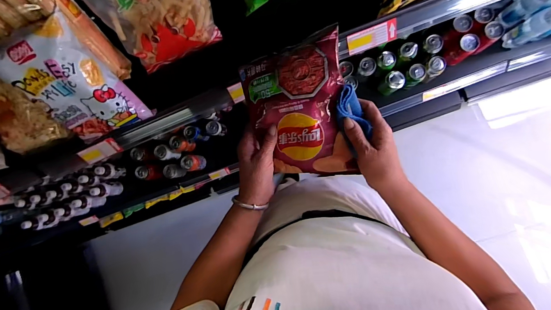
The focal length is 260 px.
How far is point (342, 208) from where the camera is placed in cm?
42.9

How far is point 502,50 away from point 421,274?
1.13m

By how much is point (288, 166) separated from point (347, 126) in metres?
0.12

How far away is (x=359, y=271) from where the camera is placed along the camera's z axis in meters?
0.27

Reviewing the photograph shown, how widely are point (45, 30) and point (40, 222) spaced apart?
103.0cm

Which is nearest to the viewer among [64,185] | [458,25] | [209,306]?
[209,306]

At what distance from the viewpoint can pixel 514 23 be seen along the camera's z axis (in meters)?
0.92

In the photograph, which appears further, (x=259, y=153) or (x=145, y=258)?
(x=145, y=258)

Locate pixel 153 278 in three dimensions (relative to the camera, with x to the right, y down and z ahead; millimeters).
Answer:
(-779, 787, 1661)

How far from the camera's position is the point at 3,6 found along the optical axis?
400 millimetres

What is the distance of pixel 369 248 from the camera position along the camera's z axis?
0.32m

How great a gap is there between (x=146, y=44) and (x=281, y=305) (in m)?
0.48

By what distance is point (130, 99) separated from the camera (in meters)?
0.50

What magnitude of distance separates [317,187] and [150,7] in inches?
16.70

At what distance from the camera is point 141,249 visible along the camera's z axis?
1615 mm

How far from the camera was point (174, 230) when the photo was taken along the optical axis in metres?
1.64

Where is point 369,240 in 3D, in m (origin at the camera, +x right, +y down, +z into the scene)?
(0.124, 0.113, 0.345)

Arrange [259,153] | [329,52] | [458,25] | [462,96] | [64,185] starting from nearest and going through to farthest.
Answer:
[329,52], [259,153], [458,25], [64,185], [462,96]

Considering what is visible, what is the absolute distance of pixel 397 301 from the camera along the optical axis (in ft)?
0.79

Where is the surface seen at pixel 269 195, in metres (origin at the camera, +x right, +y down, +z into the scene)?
(-0.010, 0.064, 0.413)

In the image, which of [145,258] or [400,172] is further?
[145,258]

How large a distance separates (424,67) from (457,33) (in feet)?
0.50
